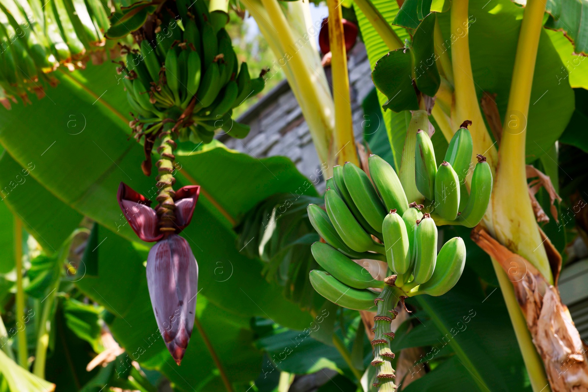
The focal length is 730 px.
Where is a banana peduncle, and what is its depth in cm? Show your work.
Pixel: (166, 183)
Edges: (167, 232), (169, 124)
Size in the image = sqrt((169 - 167)**2 + (232 - 124)**2) = 108 px
Physical size ~ 17.2 cm
Distance from the camera = focal length * physical size / size in the image = 730 * 17.2 / 108 = 116.3 cm
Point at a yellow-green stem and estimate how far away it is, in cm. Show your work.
Pixel: (20, 294)
Edges: (15, 217), (26, 368)
Size in the image = sqrt((26 - 15)**2 + (368 - 217)**2) = 151 px
Physical size ~ 43.4 cm
Distance from the camera = focal length * physical size / size in the image = 730 * 43.4 / 151 = 209.8 cm
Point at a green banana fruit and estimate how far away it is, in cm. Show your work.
Pixel: (333, 235)
Edges: (306, 210), (384, 261)
Size in the image = sqrt((384 - 306)**2 + (261 - 210)**2) = 93 px
Physical size ~ 13.3 cm
Distance from the camera = focal length * physical size / size in the image = 730 * 13.3 / 93 = 104.4 cm
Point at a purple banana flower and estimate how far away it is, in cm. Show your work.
Pixel: (166, 265)
Edges: (142, 194), (179, 364)
Size in the image = sqrt((179 - 142)**2 + (364 - 194)**2) = 174 px
Physical size ~ 26.5 cm
Distance from the camera = focal length * physical size / size in the image = 730 * 26.5 / 174 = 111.2 cm
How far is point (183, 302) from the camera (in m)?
1.087
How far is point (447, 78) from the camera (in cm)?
133.0
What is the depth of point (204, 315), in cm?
199.4
